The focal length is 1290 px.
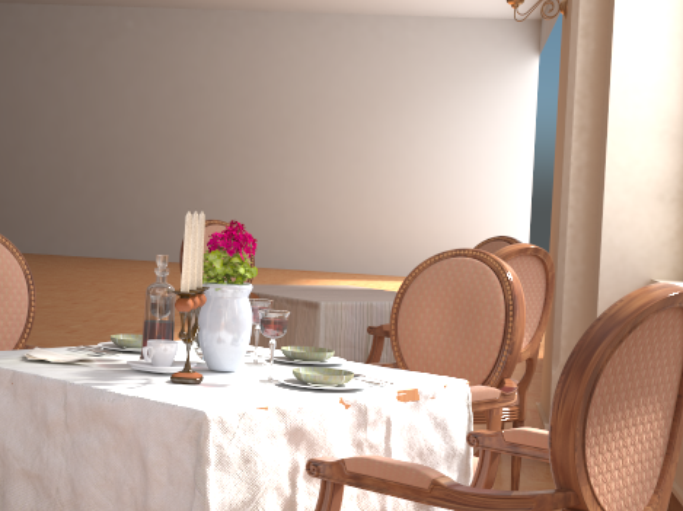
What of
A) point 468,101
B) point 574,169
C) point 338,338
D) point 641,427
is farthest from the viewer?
point 468,101

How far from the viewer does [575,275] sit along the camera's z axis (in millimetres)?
5436

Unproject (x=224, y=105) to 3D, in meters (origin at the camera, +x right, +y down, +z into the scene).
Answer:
(-1.83, -2.35, 20.11)

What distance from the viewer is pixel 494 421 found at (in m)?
3.24

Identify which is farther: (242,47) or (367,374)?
(242,47)

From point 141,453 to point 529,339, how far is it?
2.53 meters

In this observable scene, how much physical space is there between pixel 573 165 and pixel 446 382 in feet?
9.67

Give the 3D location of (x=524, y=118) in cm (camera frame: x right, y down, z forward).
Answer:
(277, -208, 1968)

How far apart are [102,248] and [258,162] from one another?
2853 millimetres

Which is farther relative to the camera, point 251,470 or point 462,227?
point 462,227

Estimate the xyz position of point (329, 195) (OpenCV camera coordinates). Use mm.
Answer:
(-185, -927, 19994)

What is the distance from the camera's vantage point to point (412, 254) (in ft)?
65.3

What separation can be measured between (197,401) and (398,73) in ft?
58.8

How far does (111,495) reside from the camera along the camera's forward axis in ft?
7.38

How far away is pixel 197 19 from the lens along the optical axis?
65.9ft

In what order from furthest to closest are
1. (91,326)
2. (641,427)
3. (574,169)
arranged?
(91,326) > (574,169) > (641,427)

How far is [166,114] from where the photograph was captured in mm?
20191

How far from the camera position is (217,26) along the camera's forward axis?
65.9ft

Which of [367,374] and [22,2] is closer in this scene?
[367,374]

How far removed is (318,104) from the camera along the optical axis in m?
20.0

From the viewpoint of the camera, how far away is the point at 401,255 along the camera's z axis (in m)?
19.9

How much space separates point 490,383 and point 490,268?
0.29 metres

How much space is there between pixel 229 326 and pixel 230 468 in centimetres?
45
